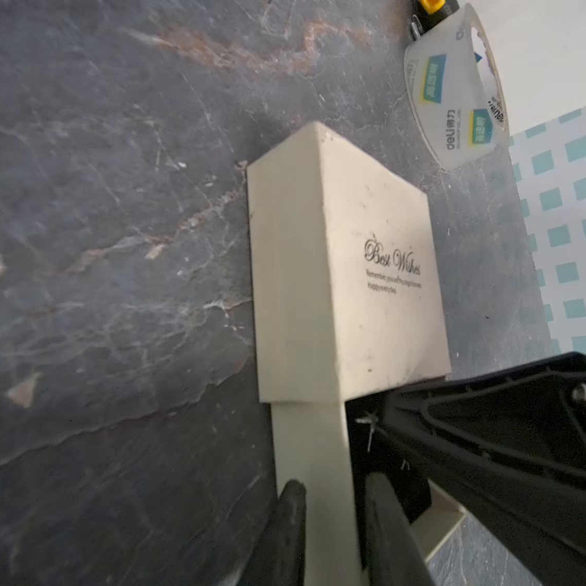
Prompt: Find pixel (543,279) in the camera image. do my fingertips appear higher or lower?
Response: Lower.

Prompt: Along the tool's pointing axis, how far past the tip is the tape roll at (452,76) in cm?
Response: 23.2cm.

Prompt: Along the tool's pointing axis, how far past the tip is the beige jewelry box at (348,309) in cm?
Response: 3.1cm.

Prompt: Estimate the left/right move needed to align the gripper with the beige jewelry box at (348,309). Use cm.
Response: Right 0.4cm.

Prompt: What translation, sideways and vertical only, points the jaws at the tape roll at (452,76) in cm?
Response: Right 8.6cm, up 11.1cm.

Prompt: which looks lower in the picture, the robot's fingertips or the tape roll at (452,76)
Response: The robot's fingertips.

